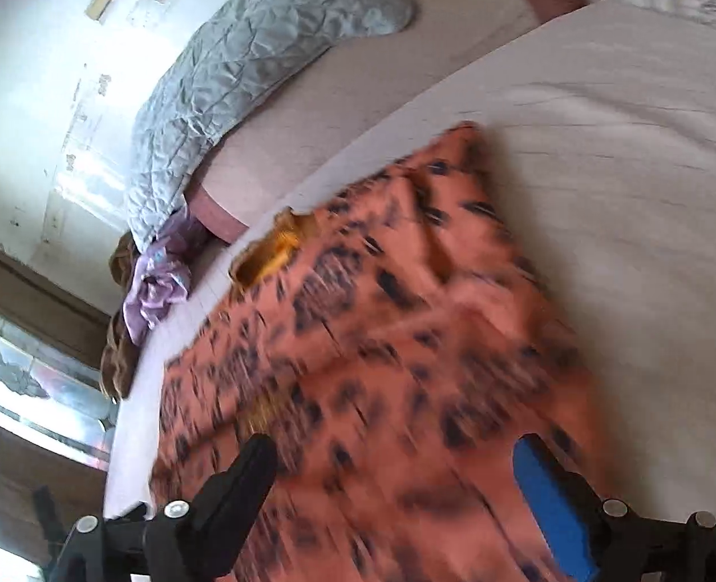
Query: Would you say the spot at pixel <640, 270> lies more than 0.2 m from where the camera is?
Result: no
Query: How far back from the lens is the spot at pixel <645, 357> (m)?
Result: Looks like 0.107 m.
Query: How far does the spot at pixel <437, 554> lie from the point of view of this shot (m)?
Result: Its depth is about 0.115 m.
Query: From where this photo was taken, how far away is the spot at pixel <199, 143> (m)?
Result: It's roughly 0.495 m from the lens.
Query: The spot at pixel <175, 465>: more than 0.6 m from the lens or not?
Result: no
Query: Quick one: depth of the spot at pixel <276, 241> (m)?
Result: Depth: 0.389 m.
Query: What's the camera's distance to the spot at pixel <268, 60> (m)?
Result: Maybe 0.395 m.
Query: Distance, the spot at pixel <268, 60> to the spot at pixel <199, 143> (m)?
Result: Best guess: 0.180 m.
